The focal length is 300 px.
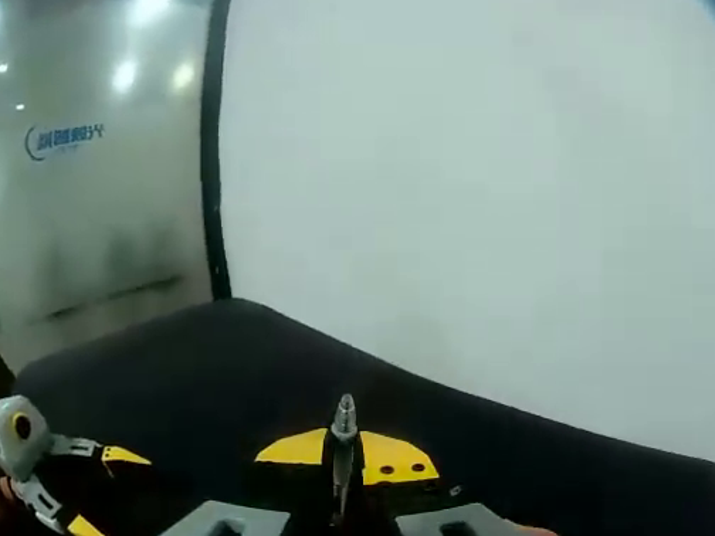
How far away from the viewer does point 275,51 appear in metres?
0.510

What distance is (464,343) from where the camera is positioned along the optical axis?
1.260ft

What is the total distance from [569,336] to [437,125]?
12.03 inches

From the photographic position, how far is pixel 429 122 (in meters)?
0.353

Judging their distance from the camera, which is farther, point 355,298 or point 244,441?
point 355,298

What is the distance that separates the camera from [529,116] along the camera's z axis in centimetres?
26.8

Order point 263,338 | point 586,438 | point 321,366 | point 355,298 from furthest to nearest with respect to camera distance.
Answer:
point 263,338 > point 355,298 > point 321,366 > point 586,438

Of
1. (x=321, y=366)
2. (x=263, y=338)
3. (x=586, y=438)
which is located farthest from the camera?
(x=263, y=338)

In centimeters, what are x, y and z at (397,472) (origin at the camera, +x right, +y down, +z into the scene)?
(1.2, 5.8, 7.1)

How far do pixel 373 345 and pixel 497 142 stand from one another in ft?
1.200

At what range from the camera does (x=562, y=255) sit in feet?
0.914

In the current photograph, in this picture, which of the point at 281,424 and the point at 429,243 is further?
the point at 429,243

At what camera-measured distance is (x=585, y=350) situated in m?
0.270

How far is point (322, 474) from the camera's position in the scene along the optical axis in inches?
2.68

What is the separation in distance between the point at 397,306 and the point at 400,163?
21.0 cm

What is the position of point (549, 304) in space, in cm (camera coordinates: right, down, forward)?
(22.4, 3.7, 29.7)

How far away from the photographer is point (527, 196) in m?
0.295

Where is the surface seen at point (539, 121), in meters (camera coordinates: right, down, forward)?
(0.202, -0.168, 0.261)

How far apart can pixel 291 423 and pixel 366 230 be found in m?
0.297

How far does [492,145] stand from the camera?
30.7 centimetres

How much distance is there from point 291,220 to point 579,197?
0.488 meters

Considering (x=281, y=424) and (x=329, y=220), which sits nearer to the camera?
(x=281, y=424)

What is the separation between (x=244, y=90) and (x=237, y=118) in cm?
7.7
